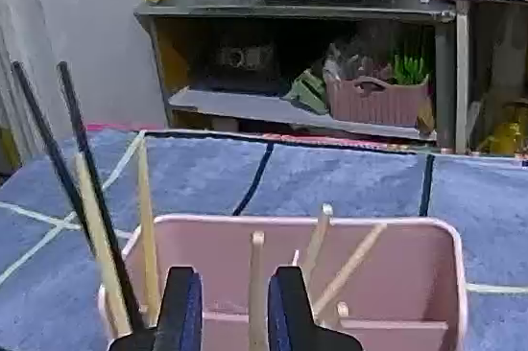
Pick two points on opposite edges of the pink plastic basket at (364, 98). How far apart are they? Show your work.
Real size ~ 21.0 cm
Edge pixels: (327, 96), (423, 106)
Apparent size = sqrt((423 - 327)**2 + (106 - 96)**2) = 97 px
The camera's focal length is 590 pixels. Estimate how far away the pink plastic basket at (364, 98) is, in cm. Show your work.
Distance from the camera = focal length * real size / apparent size = 590 * 21.0 / 97 = 127.7 cm
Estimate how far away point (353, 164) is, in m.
0.542
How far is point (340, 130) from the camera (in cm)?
129.0
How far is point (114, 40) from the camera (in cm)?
134.5
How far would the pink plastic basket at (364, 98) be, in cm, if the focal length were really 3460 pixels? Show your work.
Distance from the camera = focal length * real size / apparent size = 3460 * 21.0 / 97 = 749.1 cm
